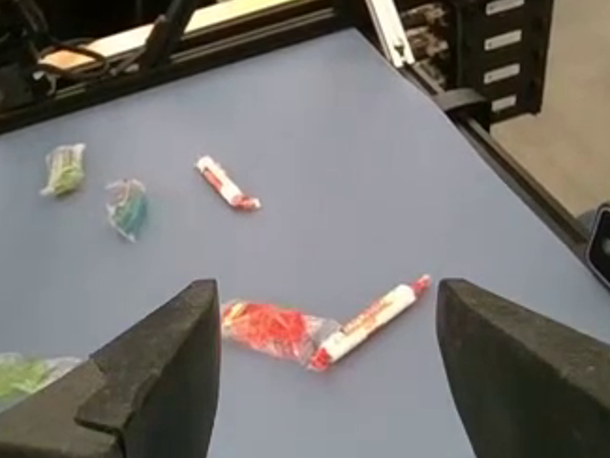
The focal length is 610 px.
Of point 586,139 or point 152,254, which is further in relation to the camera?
point 586,139

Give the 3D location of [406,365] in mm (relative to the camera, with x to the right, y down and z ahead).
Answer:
(54, 73, 332)

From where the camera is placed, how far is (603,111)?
1849 millimetres

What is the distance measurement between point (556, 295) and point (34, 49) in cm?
54.0

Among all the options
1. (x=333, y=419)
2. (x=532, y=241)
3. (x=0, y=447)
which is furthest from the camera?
(x=532, y=241)

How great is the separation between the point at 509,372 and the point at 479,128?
0.428 metres

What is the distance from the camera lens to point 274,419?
319 millimetres

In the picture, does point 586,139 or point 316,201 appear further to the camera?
point 586,139

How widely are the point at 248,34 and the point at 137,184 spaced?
255mm

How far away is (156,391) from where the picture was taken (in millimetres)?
69

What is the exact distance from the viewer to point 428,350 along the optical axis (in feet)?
1.105

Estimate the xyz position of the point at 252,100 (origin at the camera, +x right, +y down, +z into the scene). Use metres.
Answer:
(-0.051, -0.122, 0.573)

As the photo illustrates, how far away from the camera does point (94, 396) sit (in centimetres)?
6.4

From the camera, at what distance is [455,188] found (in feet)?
1.421

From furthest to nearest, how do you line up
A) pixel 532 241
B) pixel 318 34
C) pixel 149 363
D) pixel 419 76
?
pixel 318 34
pixel 419 76
pixel 532 241
pixel 149 363

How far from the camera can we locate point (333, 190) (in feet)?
1.486

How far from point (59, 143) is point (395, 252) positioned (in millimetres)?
359

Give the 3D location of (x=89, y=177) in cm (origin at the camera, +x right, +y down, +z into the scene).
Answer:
(-19.0, -4.5, 52.2)

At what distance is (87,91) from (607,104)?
67.61 inches

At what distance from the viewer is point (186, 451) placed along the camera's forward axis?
0.272ft

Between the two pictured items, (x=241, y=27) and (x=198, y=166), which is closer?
(x=198, y=166)

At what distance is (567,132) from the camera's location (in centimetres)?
180.7
